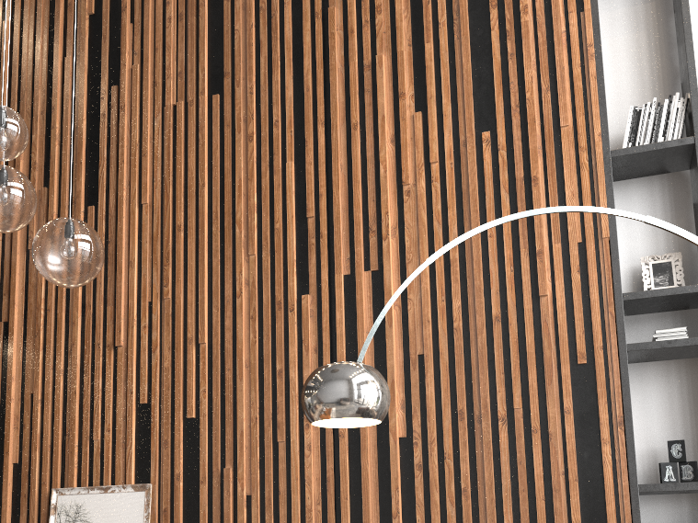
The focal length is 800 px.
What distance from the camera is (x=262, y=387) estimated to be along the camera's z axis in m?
4.72

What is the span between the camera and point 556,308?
433 centimetres

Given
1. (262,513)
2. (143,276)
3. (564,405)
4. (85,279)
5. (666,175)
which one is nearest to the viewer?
(85,279)

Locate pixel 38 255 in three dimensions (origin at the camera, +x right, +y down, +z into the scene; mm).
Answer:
(-1035, -18, 2707)

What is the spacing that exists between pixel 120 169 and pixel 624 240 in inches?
126

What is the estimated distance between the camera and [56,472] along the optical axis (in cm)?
495

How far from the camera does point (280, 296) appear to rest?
4.84 metres

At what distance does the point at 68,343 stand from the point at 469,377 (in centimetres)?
266

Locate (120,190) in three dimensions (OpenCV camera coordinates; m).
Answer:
(-1.50, -0.45, 5.42)

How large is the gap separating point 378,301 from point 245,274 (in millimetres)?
878

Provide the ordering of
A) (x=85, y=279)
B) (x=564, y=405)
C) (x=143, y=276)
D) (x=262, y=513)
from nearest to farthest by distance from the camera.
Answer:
1. (x=85, y=279)
2. (x=564, y=405)
3. (x=262, y=513)
4. (x=143, y=276)

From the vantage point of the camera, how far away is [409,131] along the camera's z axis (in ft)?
16.1

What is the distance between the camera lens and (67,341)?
5.26 m

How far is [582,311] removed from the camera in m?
4.26

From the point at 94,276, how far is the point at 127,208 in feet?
8.87

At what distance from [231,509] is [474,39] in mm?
3061

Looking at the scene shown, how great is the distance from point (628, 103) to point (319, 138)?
184cm

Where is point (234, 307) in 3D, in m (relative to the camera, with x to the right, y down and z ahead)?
(-0.70, 0.28, 4.94)

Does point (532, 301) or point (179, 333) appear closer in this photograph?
point (532, 301)

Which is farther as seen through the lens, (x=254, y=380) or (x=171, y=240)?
(x=171, y=240)

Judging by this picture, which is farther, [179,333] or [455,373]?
[179,333]

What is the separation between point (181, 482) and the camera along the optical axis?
184 inches

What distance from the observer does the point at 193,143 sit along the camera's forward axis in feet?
17.6
